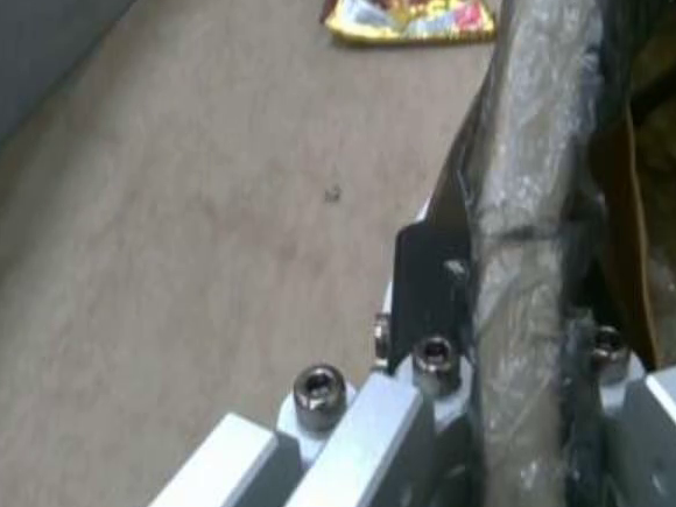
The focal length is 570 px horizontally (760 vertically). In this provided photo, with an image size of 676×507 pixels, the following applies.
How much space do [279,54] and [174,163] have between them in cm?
15.9

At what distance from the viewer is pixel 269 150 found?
62.6 cm

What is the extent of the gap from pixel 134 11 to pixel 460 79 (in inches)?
18.08

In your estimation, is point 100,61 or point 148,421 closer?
point 148,421

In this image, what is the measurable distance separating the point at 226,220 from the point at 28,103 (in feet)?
1.022

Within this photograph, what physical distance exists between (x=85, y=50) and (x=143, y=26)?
0.247 feet

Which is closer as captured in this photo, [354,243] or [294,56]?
[354,243]

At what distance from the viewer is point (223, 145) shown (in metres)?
0.645

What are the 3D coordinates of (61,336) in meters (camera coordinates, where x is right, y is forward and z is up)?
(-0.263, 0.580, -0.059)

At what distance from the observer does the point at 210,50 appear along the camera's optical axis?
723 millimetres

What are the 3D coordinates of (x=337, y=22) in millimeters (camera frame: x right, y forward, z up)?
(1, 652, 200)

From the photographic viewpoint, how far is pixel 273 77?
0.677m

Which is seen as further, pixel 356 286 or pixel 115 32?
pixel 115 32

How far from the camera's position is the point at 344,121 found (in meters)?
0.620

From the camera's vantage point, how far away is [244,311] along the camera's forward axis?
54.2 cm

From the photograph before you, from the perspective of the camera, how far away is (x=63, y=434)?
0.532 metres

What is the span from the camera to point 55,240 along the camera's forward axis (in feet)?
2.085

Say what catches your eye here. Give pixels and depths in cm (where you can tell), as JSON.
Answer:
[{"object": "multicoloured wrapper", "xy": [409, 12], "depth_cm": 65.1}, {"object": "dark bag", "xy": [537, 183]}]
